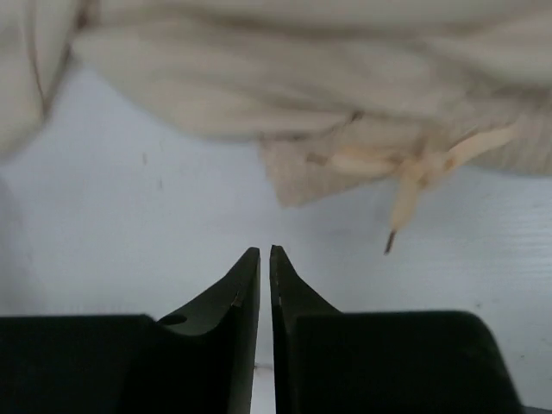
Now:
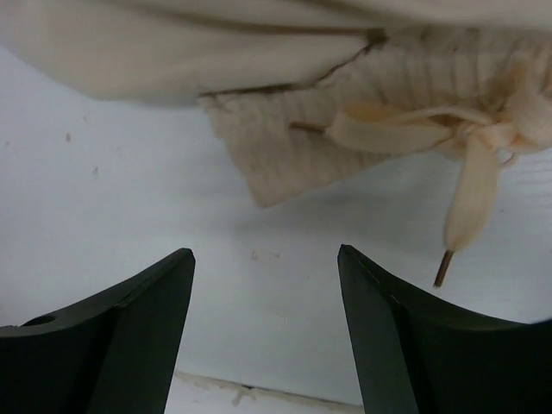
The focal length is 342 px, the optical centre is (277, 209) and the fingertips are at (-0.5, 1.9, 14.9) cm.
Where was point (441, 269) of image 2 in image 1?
[389, 243]
